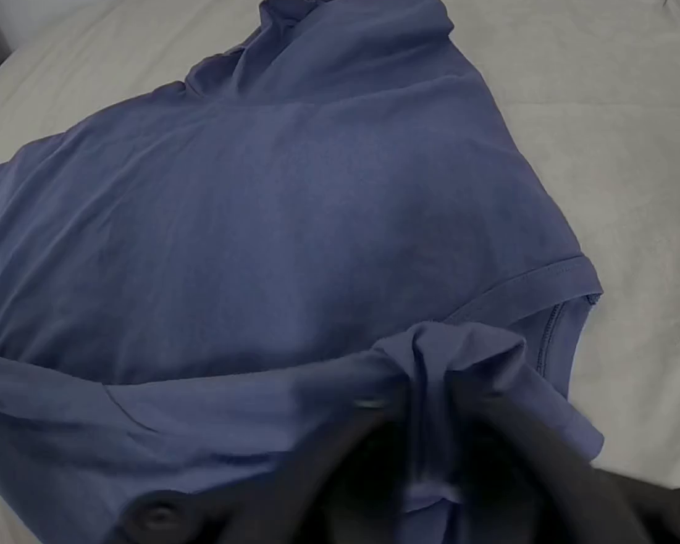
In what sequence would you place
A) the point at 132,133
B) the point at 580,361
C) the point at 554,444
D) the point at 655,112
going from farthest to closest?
the point at 132,133 > the point at 655,112 > the point at 580,361 > the point at 554,444

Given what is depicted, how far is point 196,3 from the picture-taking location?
386 mm

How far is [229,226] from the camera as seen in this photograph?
18.8cm

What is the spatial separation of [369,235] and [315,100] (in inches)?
4.20

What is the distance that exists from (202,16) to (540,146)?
420 mm

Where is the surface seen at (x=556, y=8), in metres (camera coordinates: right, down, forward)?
(0.204, -0.268, 0.236)

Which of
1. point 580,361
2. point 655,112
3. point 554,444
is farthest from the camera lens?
point 655,112

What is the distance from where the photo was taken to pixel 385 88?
0.671ft

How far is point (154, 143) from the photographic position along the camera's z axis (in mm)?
231

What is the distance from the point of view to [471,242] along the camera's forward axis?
154 millimetres

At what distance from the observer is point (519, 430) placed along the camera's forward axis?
0.217 ft

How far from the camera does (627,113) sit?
0.554 feet

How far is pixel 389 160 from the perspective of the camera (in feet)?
0.59

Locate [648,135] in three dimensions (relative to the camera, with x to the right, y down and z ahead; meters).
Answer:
(0.205, -0.089, 0.159)

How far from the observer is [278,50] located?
24.0 cm

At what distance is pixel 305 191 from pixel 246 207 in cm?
3.5

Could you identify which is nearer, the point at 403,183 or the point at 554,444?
the point at 554,444

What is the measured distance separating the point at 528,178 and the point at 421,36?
0.447ft

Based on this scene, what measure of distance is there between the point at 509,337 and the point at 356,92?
175 millimetres

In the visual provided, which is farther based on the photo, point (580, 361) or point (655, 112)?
point (655, 112)

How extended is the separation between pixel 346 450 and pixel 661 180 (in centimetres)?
22.7

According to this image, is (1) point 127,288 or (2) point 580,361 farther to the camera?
(1) point 127,288

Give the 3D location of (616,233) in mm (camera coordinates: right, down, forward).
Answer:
(144, -17, 144)
